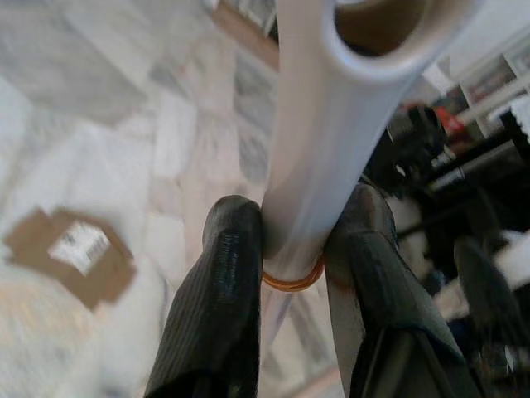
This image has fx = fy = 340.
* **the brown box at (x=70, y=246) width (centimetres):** 15.5
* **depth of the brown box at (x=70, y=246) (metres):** 0.662
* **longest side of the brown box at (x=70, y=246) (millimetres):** 244
